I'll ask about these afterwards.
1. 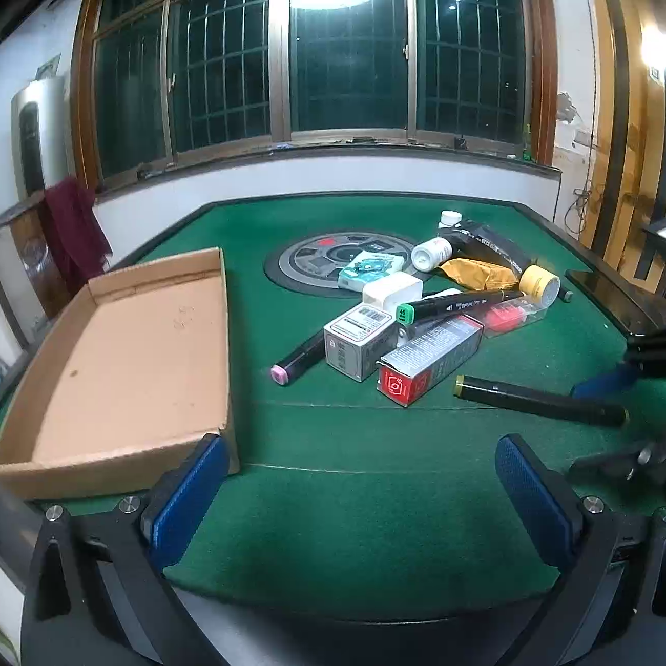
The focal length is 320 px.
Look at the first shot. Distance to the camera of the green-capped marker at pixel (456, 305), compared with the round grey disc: closer.
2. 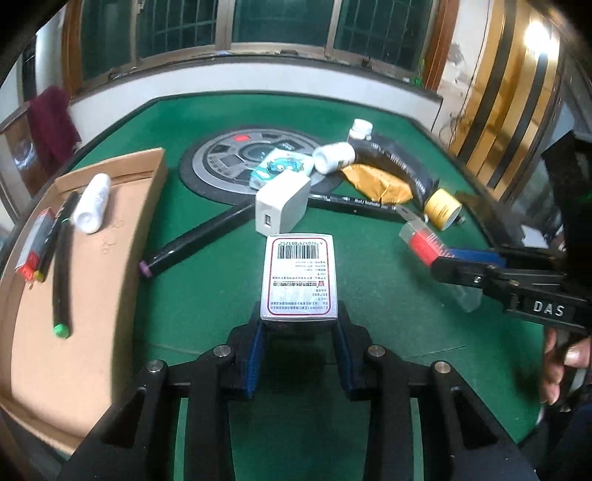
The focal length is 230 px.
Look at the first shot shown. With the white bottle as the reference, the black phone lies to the right in the picture.
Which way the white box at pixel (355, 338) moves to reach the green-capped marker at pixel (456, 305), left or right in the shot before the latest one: right.
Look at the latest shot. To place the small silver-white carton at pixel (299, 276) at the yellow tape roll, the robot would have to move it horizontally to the right in the image.
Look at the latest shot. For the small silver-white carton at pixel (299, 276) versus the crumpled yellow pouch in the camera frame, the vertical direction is down.
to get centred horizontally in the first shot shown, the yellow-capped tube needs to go left.
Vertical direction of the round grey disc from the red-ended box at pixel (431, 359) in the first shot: up
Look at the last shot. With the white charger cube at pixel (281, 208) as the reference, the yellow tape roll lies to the right in the picture.
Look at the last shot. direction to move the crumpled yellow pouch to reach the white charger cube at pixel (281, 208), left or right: left
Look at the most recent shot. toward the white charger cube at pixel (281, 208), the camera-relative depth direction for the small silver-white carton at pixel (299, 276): farther
